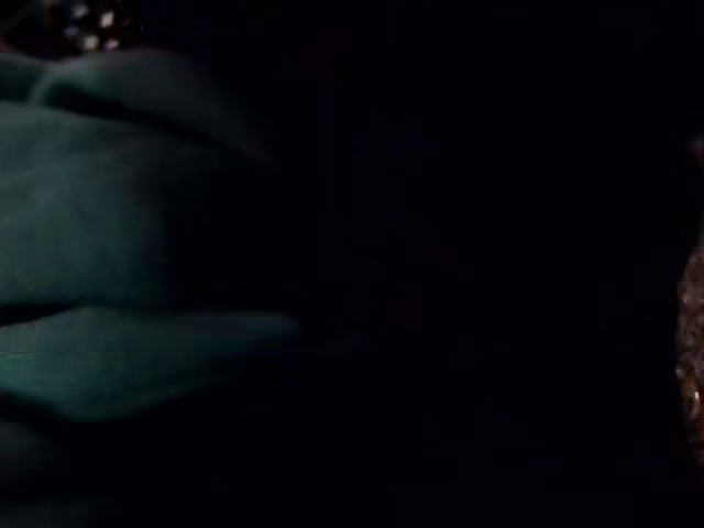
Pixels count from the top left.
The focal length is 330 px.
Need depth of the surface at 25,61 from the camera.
about 6.2 cm
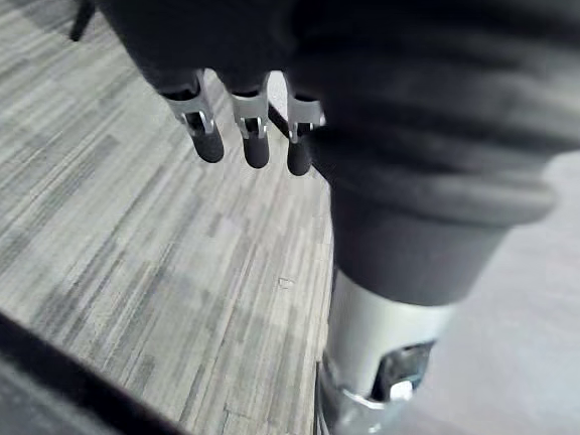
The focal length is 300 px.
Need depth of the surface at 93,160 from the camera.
about 66.7 cm
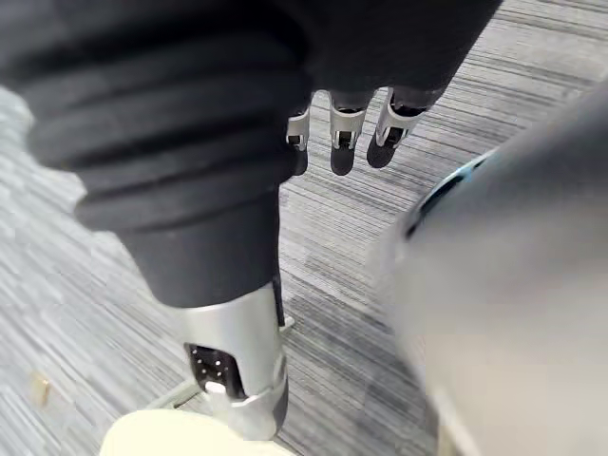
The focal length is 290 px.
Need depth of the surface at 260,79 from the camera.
about 4.4 cm
